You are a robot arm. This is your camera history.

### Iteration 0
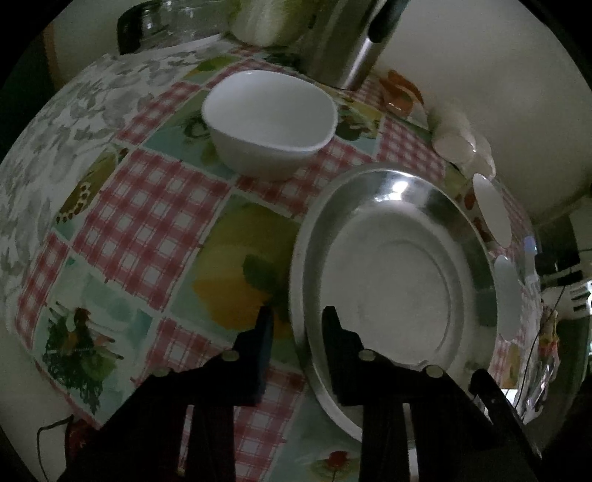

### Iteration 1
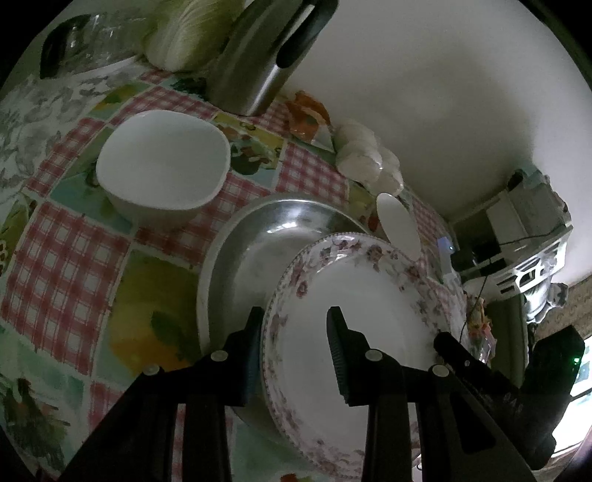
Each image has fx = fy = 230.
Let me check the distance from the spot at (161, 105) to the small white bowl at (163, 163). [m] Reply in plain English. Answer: The distance is about 0.124 meters.
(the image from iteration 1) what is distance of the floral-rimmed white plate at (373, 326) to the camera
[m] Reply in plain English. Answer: About 0.175 meters from the camera.
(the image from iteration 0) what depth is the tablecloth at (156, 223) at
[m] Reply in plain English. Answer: 0.167 meters.
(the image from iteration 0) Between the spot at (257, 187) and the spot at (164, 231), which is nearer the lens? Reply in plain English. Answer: The spot at (164, 231), by the look of it.
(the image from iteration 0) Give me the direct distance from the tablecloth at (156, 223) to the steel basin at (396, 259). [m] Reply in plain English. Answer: Approximately 0.210 meters.
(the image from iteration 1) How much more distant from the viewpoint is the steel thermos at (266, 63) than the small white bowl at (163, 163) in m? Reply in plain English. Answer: by 0.035 meters
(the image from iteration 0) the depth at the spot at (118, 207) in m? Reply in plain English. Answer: The depth is 0.160 meters.
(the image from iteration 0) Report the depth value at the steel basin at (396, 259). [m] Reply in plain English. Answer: Approximately 0.184 meters.
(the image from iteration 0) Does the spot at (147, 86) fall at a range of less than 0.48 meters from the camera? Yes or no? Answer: Yes.
